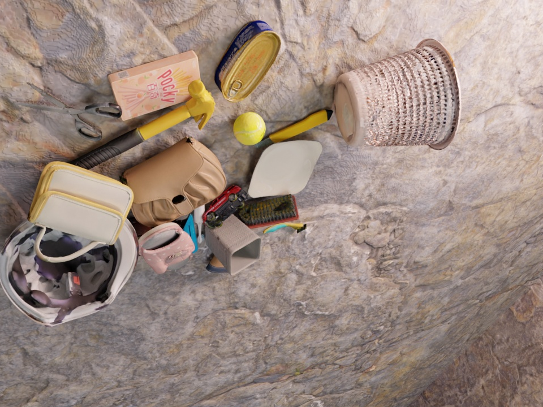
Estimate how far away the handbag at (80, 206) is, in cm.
93.4
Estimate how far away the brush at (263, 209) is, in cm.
125.4
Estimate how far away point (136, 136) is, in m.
0.943
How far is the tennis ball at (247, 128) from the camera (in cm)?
104.6
